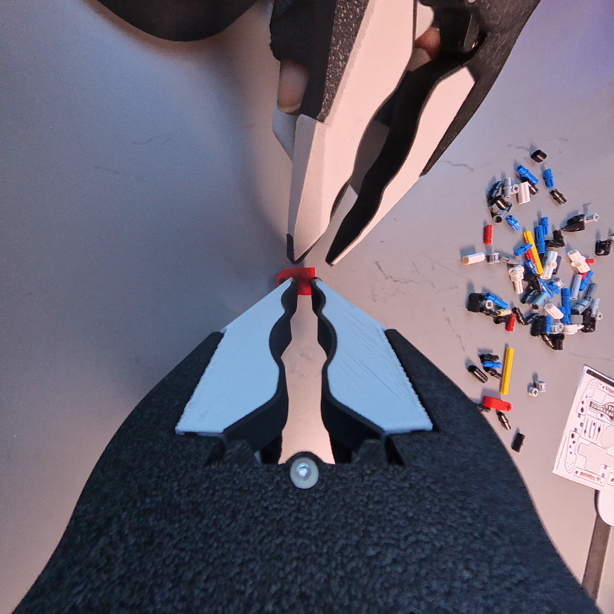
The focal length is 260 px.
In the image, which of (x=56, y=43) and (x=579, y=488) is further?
(x=579, y=488)

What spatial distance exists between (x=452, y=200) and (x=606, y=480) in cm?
32.6

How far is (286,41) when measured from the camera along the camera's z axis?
0.10 m

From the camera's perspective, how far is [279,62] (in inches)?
6.29

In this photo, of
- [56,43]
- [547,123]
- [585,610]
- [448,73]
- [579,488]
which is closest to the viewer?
[585,610]

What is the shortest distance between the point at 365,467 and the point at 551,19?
38.9 centimetres

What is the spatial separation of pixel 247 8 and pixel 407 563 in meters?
0.25

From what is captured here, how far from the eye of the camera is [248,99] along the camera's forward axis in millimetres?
155

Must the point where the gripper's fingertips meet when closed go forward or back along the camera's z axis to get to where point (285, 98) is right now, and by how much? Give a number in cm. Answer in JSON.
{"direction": "back", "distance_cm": 5.0}

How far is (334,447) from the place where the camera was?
0.18 m

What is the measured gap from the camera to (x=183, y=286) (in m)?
0.15

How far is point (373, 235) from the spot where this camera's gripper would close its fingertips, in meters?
0.07

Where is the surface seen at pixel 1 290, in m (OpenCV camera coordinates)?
(-0.147, -0.008, 0.124)

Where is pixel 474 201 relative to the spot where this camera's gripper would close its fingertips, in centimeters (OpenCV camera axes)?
(13.5, -7.1, 5.5)

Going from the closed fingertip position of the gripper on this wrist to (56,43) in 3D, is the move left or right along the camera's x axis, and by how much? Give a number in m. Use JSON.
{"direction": "left", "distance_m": 0.124}

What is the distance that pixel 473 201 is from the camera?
20.7 cm

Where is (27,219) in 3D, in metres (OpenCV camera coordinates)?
(-0.137, -0.043, 0.126)

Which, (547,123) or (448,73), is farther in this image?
(547,123)

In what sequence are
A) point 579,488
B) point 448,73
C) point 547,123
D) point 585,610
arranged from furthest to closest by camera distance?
point 579,488 > point 547,123 > point 448,73 > point 585,610

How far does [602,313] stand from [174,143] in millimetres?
399

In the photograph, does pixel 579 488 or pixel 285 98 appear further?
pixel 579 488

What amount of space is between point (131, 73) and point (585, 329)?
0.40m

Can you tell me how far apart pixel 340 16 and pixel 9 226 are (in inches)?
6.58

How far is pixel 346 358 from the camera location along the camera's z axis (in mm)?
84

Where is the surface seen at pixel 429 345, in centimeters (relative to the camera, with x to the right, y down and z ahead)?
(9.5, 3.0, 19.9)

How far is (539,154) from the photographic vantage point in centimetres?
21.9

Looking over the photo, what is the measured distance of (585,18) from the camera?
238 millimetres
